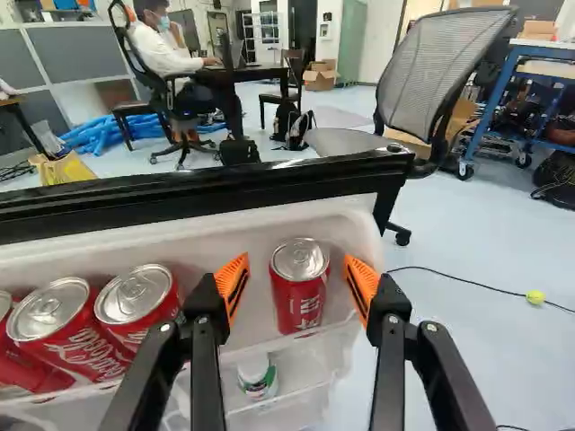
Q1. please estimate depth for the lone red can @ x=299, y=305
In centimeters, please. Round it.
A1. Around 20cm.

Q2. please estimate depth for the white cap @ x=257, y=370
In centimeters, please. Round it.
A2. Around 27cm.

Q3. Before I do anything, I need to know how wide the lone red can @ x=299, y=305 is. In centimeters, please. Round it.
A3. Around 5cm.

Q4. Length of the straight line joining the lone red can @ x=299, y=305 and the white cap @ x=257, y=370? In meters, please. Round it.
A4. Around 0.15m.

